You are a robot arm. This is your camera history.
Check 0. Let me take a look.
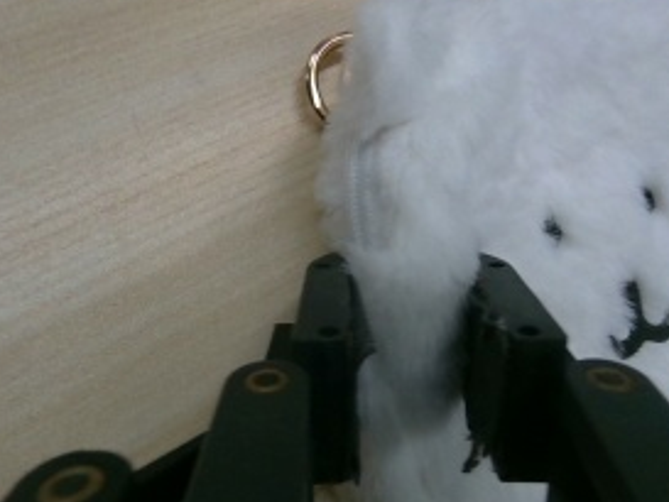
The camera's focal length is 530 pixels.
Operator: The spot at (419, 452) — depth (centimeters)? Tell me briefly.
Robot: Maybe 8.7 centimetres.
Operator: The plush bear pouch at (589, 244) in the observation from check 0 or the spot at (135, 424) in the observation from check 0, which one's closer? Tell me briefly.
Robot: The spot at (135, 424) in the observation from check 0 is closer.
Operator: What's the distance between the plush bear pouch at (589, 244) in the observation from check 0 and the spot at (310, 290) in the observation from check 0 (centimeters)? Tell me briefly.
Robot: My estimate is 7.2 centimetres.
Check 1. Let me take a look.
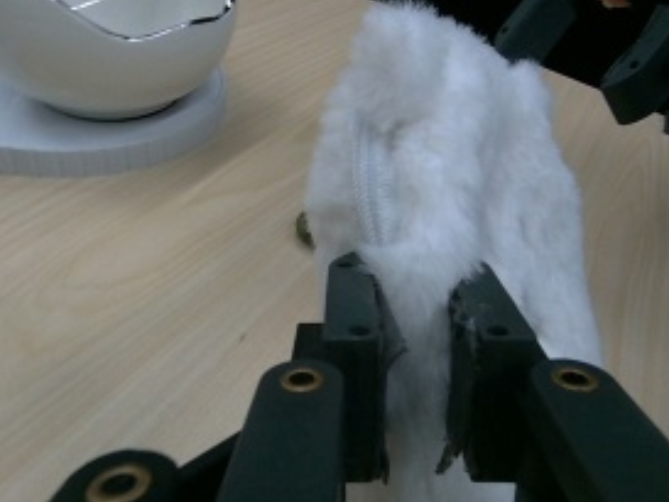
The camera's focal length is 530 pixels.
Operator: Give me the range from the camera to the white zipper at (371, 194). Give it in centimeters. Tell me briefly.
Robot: Roughly 10.7 centimetres.
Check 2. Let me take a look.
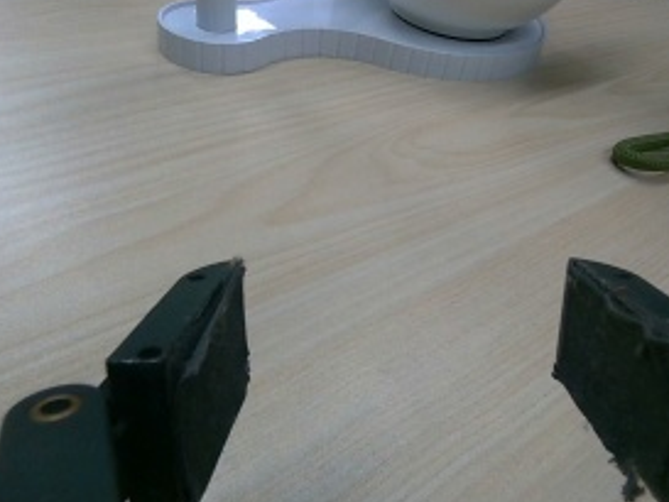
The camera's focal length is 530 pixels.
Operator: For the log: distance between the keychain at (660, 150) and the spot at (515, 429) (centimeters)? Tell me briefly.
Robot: It comes to 19.2 centimetres.
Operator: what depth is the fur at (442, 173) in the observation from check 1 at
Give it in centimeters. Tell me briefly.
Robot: 10.5 centimetres.
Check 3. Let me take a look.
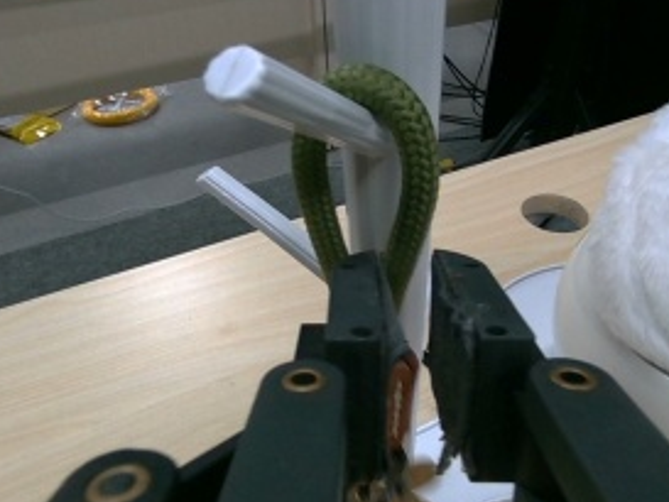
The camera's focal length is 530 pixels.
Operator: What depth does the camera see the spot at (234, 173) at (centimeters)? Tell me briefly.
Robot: 180.3 centimetres or so.
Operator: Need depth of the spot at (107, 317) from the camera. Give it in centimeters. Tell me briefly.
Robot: Roughly 33.6 centimetres from the viewpoint.
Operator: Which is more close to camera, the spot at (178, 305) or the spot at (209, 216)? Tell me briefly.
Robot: The spot at (178, 305) is closer to the camera.
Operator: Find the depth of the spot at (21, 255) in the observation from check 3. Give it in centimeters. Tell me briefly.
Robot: That's 149.5 centimetres.
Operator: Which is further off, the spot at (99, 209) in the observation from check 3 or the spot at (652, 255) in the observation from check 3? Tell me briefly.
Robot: The spot at (99, 209) in the observation from check 3 lies farther out.
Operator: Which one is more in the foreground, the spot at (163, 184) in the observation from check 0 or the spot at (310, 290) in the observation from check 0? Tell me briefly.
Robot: It looks like the spot at (310, 290) in the observation from check 0 is nearer.
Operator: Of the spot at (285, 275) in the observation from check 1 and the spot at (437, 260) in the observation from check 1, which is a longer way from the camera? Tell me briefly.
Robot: The spot at (285, 275) in the observation from check 1 lies farther out.
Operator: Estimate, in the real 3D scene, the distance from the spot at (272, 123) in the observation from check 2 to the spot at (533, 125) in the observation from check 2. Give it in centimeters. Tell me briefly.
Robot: Around 13.6 centimetres.
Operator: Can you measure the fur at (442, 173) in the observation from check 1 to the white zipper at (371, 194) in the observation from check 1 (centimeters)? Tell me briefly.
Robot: Roughly 1.5 centimetres.
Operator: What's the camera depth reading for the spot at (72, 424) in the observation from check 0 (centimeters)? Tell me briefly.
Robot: Depth: 9.7 centimetres.
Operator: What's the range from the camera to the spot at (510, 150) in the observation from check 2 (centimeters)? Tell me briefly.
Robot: 25.3 centimetres or so.
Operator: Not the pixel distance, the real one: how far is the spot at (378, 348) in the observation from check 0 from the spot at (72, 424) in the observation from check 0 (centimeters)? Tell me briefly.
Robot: Looks like 5.7 centimetres.
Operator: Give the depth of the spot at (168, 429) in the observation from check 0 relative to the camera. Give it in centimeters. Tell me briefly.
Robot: Around 10.1 centimetres.
